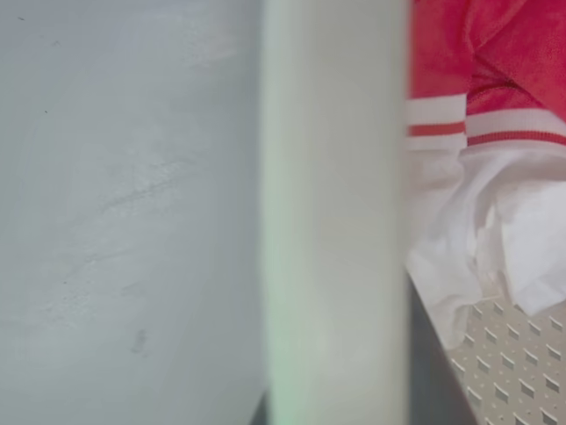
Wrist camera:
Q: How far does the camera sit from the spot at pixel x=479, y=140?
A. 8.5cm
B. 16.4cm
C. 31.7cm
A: B
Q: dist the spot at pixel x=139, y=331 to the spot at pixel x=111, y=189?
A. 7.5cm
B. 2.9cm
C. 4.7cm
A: A
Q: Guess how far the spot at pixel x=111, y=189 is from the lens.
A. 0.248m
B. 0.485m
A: A
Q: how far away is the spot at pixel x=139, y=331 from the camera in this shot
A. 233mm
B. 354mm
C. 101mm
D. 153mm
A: A
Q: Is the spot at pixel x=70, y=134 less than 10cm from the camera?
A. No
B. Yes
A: A
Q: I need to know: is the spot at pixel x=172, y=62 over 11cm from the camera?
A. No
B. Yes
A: B
